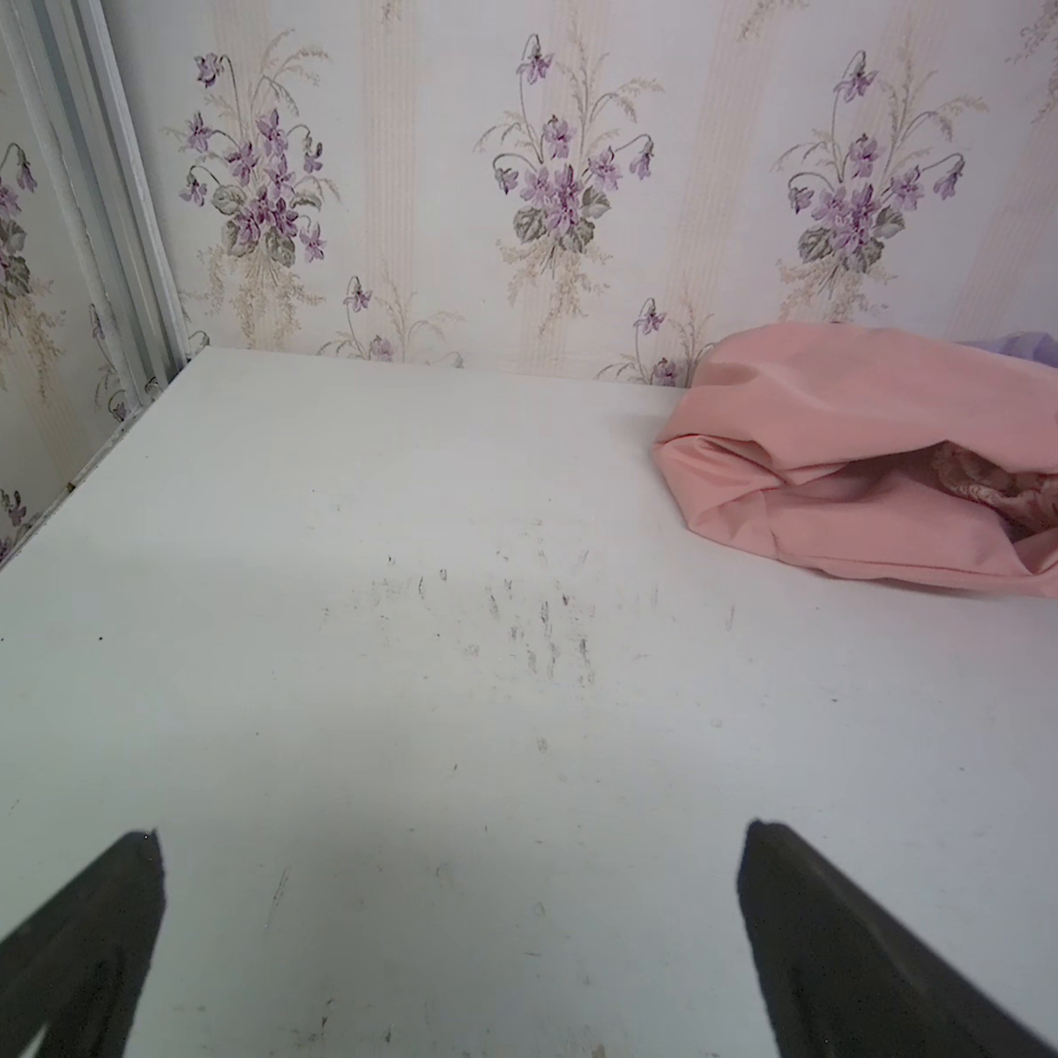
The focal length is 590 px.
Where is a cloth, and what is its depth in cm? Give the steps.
Pixel: (812, 416)
Edge pixels: (979, 589), (1001, 356)
Apparent size = √((1001 − 979)² + (589 − 356)²) = 234 px
Physical size ≈ 11.1 cm
Depth = focal length × physical size / apparent size = 590 × 11.1 / 234 = 28.0 cm
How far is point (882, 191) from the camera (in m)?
0.42
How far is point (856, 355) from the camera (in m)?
0.33
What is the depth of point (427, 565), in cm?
31.7
